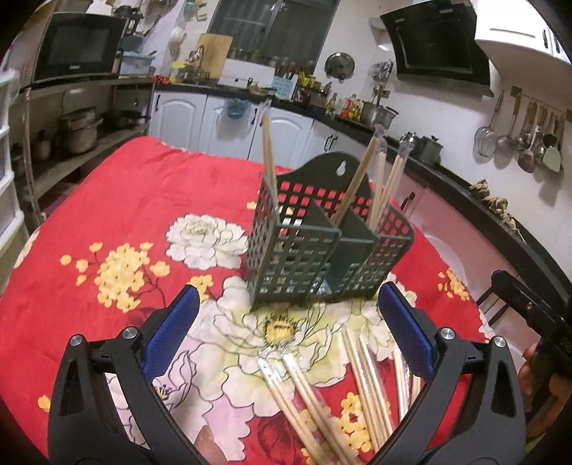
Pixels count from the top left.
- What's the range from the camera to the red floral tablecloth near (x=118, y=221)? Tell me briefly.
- Estimated at 0.242 m.
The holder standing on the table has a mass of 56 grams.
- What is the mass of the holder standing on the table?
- The holder has a mass of 56 grams.
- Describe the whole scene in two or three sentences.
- A table with a bright floral cloth fills the middle of a kitchen, with a divided basket and some loose chopstick-like sticks on it. Behind it are white cabinets under a dark countertop crowded with kitchen items, and utensils hang on the wall at the right. Black gripper parts with blue-grey pads show at the bottom of the view.
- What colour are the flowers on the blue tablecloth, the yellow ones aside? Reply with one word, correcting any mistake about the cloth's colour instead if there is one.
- Red
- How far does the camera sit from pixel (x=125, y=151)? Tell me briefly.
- About 0.392 m.
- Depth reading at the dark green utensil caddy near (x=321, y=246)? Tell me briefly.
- Somewhere near 0.196 m.
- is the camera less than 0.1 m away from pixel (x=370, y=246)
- No.
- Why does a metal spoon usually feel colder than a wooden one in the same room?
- Metal conducts heat away from your hand faster than wood does.
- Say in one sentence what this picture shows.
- A robot gripper or hand-held gripper reaches over a kitchen table where a slotted plastic holder and several pale sticks rest on a flowered cloth.
